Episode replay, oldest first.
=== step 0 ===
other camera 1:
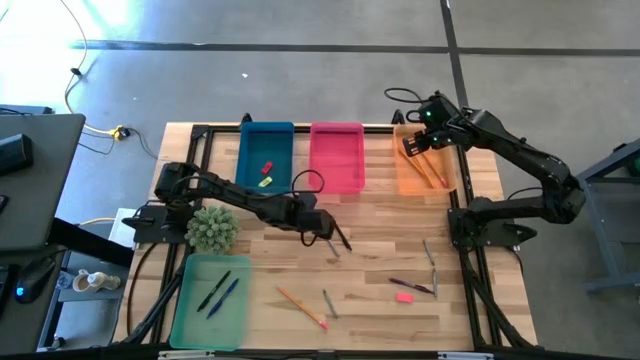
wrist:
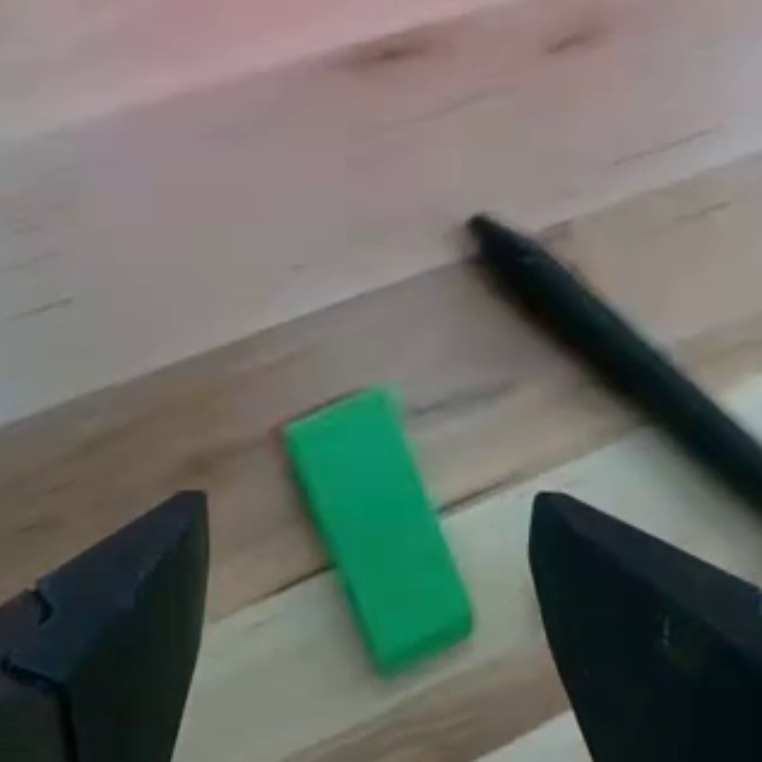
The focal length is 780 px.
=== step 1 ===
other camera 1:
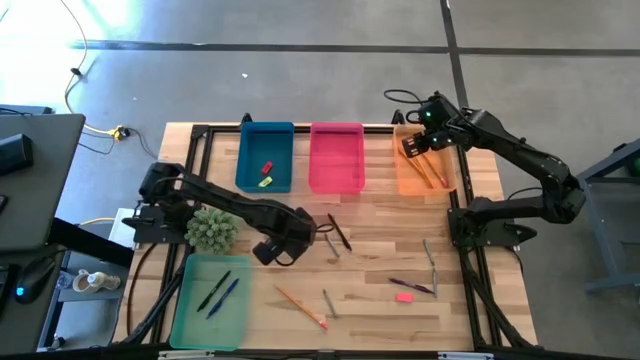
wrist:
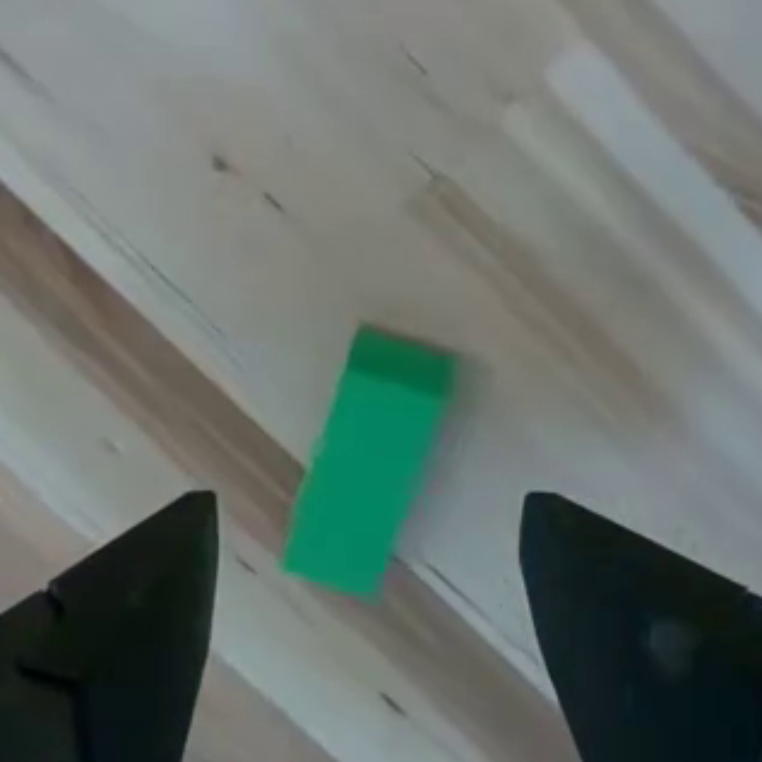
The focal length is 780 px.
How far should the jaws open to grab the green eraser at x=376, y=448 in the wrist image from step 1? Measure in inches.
0.8
